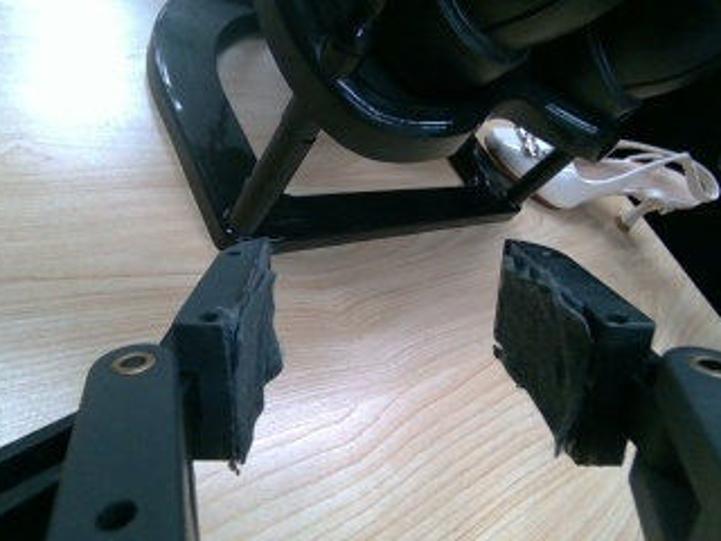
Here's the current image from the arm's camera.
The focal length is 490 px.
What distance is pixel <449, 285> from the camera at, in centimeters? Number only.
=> 31.9
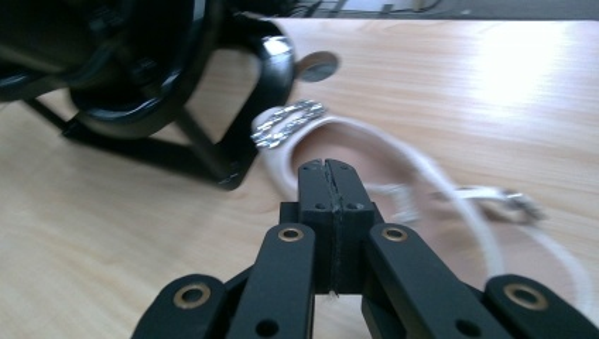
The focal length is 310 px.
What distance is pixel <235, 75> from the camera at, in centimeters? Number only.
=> 36.1
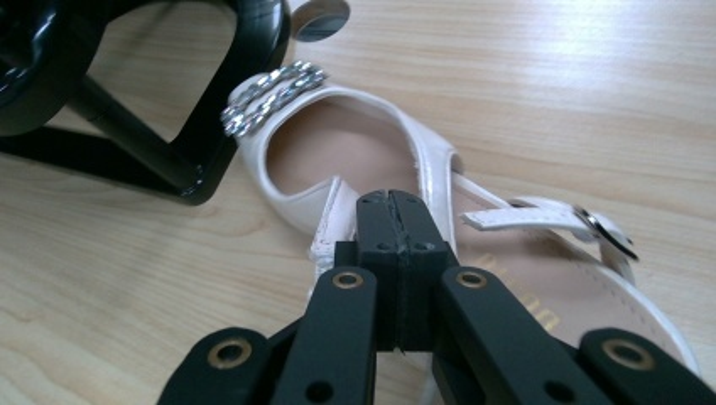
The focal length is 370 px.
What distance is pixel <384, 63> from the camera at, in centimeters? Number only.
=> 23.7
